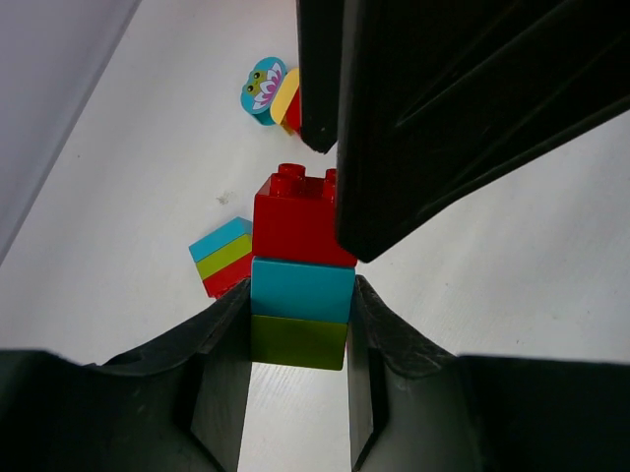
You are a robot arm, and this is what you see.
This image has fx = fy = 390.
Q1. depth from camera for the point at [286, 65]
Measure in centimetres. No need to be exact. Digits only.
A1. 42

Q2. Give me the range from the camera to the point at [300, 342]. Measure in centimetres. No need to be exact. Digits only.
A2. 13

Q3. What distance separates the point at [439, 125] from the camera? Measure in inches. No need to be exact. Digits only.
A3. 3

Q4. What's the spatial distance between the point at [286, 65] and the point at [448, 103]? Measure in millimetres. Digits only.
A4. 391

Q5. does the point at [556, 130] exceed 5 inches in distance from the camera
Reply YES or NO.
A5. NO

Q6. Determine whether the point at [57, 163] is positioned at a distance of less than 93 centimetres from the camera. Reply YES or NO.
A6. YES

